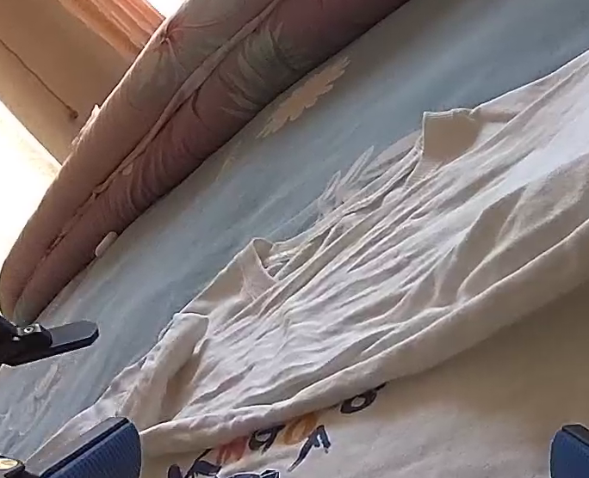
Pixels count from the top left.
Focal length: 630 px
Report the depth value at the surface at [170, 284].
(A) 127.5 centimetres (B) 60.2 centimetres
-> B
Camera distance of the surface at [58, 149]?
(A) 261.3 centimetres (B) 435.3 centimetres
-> A
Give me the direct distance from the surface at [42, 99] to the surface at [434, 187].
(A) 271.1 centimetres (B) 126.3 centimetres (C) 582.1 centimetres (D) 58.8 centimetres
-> A
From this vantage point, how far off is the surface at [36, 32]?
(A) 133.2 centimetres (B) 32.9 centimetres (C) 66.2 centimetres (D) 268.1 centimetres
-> D
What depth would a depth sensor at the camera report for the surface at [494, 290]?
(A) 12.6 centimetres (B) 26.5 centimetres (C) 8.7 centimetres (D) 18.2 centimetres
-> D
